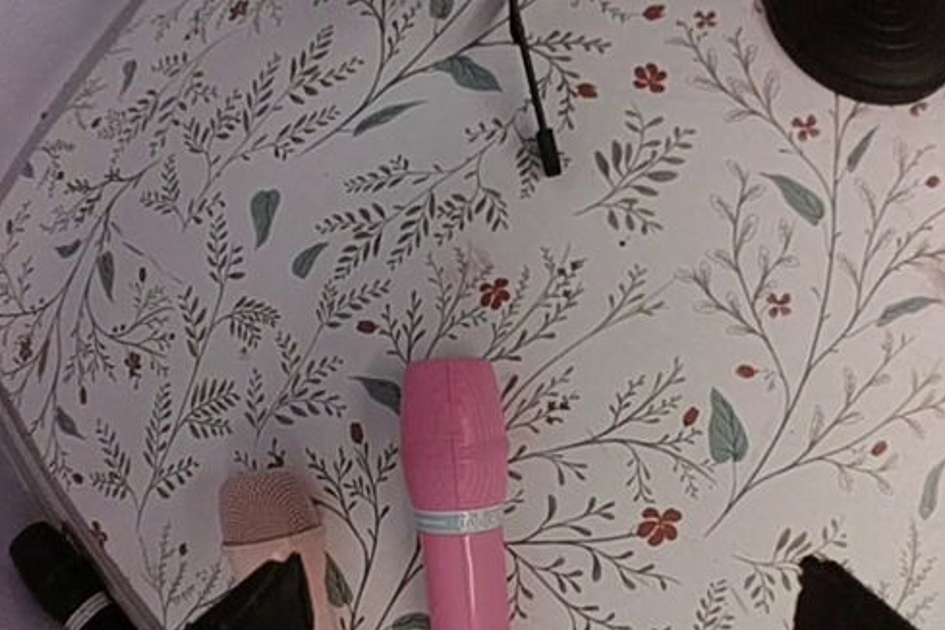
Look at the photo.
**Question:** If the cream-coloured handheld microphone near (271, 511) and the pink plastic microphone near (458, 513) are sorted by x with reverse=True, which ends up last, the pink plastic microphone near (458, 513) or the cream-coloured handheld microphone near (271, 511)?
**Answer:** The cream-coloured handheld microphone.

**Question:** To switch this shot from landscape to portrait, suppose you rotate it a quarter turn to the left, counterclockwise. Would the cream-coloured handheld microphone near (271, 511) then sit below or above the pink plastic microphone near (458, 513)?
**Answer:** Below.

